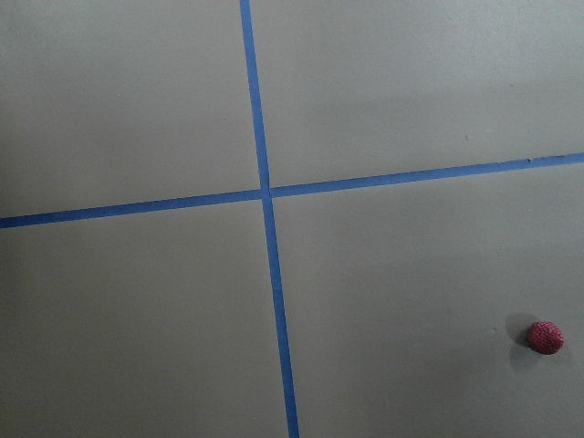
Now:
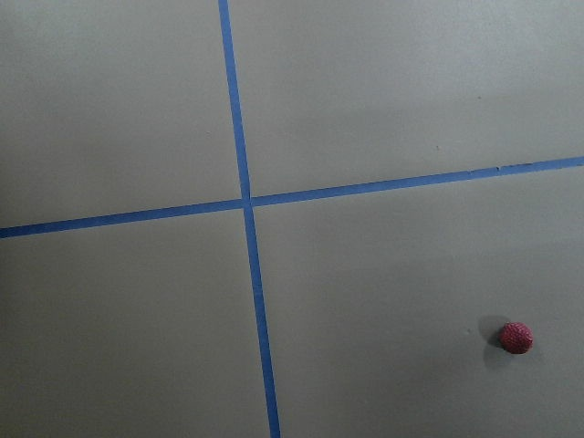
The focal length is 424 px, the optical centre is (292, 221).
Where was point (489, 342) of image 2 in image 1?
[517, 342]
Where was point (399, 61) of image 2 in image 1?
[427, 45]
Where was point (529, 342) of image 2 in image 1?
[560, 343]
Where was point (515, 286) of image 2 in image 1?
[544, 284]
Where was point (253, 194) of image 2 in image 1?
[272, 185]
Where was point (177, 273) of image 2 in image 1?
[193, 266]
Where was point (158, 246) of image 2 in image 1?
[173, 238]
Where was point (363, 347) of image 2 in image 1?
[385, 345]
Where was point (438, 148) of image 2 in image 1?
[467, 138]
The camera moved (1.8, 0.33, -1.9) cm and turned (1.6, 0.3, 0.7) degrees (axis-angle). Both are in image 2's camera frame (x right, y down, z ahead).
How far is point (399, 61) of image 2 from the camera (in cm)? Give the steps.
In image 1: (427, 45)
Lens distortion: small
Corrected for the turn = (427, 45) rotated by (-1.6, -0.3, -0.7) degrees = (421, 57)
Shift in x = 421 − 399 = 22 px
Pixels from centre = 421 − 292 = 129 px
Depth = (focal length × move right − pixels from centre × move ahead) ÷ shift = (424 × 1.8 − 129 × (-1.9)) ÷ 22 = (763.2 − (-245.1)) ÷ 22 = 1008.3 ÷ 22 = 45.8 cm
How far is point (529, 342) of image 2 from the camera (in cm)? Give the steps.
In image 1: (560, 343)
Lens distortion: small
Corrected for the turn = (560, 343) rotated by (-1.6, -0.3, -0.7) degrees = (561, 352)
Shift in x = 561 − 529 = 32 px
Pixels from centre = 561 − 292 = 269 px
Depth = (focal length × move right − pixels from centre × move ahead) ÷ shift = (424 × 1.8 − 269 × (-1.9)) ÷ 32 = (763.2 − (-511.1)) ÷ 32 = 1274.3 ÷ 32 = 39.8 cm
